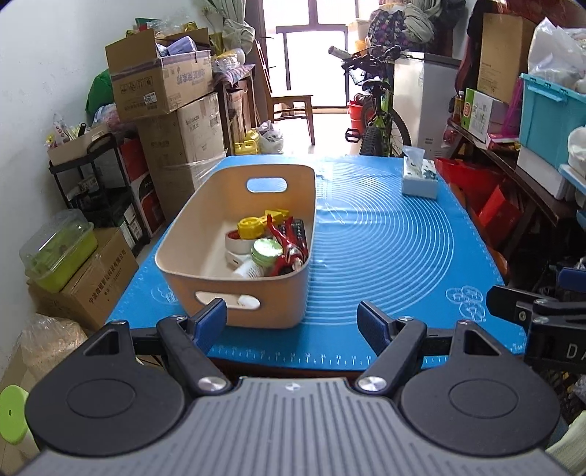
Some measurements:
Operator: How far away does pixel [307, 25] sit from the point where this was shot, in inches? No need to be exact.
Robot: 96 in
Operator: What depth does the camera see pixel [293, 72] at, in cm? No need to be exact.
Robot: 284 cm
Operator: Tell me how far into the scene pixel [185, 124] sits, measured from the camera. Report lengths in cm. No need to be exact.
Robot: 102 cm
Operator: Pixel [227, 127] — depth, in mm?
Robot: 1422 mm
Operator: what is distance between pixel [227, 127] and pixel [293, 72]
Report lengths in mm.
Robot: 2002 mm
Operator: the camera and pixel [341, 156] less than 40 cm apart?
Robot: no
